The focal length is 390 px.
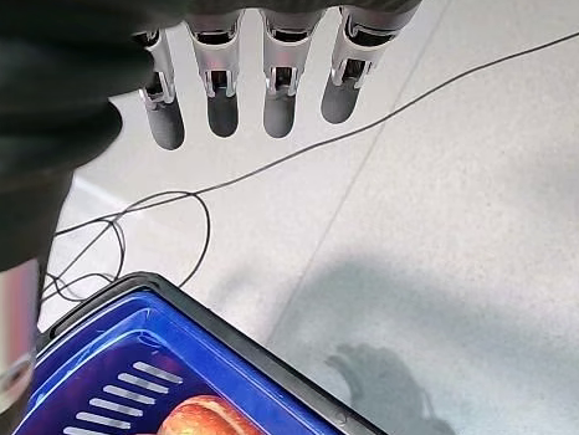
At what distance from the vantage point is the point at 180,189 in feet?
3.015

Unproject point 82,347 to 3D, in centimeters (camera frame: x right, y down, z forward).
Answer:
(-18.0, 11.3, 32.5)

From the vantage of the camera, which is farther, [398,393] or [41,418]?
[398,393]

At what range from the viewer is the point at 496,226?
609 mm

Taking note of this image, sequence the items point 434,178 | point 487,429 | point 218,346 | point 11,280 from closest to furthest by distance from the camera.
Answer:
1. point 11,280
2. point 218,346
3. point 487,429
4. point 434,178

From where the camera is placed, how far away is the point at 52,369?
31.7 centimetres

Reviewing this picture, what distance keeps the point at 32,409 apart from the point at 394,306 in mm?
477

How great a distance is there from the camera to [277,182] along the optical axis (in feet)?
2.613

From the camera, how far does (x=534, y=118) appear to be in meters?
0.664

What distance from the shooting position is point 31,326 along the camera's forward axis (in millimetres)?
70

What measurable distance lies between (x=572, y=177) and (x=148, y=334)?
2.007 feet

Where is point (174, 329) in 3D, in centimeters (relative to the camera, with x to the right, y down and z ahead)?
(-8.5, 8.3, 28.4)

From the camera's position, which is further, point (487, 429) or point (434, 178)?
point (434, 178)

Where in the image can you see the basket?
(240,370)

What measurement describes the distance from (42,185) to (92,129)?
0.037 ft

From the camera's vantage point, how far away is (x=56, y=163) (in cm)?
5.3

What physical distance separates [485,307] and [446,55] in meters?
0.477

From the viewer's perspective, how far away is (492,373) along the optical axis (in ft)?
1.757
